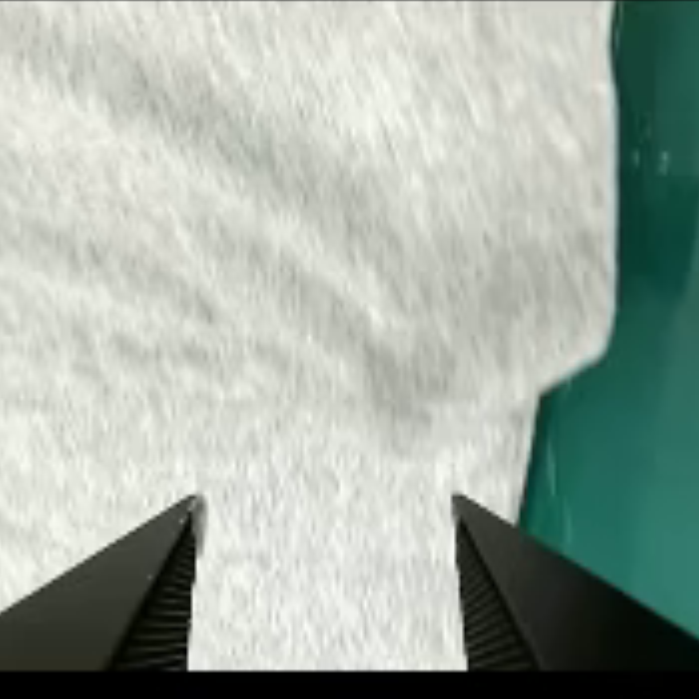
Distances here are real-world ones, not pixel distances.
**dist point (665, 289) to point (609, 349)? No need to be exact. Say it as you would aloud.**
two centimetres

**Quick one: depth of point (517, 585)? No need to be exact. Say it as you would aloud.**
thirteen centimetres

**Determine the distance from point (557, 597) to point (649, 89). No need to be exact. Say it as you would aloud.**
twelve centimetres

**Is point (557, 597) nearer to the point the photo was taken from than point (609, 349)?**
yes

